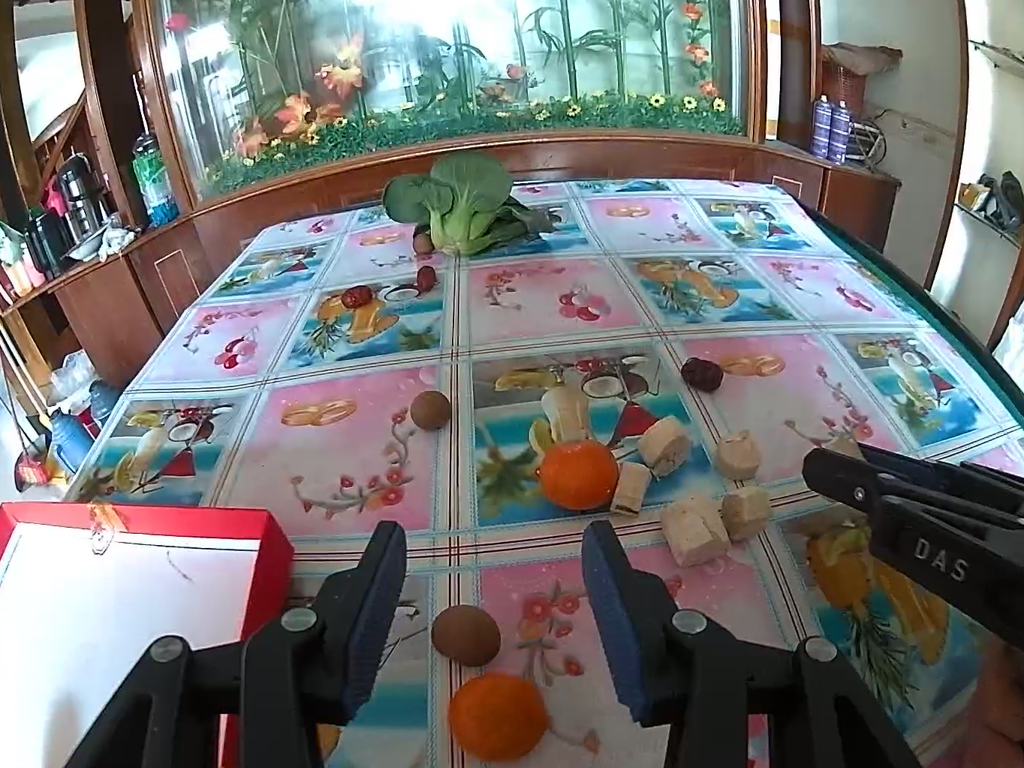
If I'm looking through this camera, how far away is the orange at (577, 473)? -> Approximately 19.4 centimetres
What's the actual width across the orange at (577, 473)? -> Approximately 3.5 centimetres
